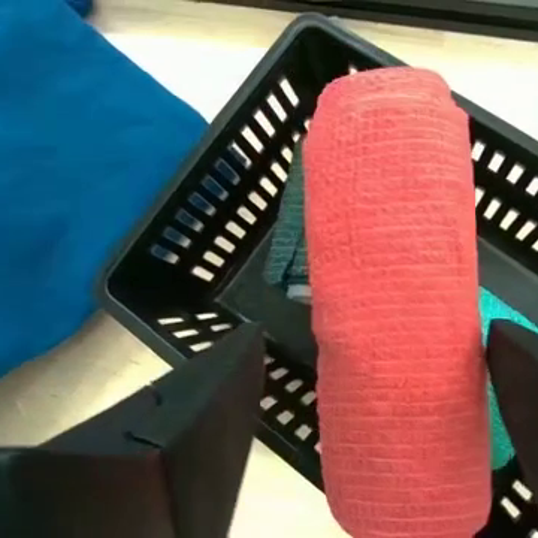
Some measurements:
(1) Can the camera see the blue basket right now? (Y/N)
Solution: N.
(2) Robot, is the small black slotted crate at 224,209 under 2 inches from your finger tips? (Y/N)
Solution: N.
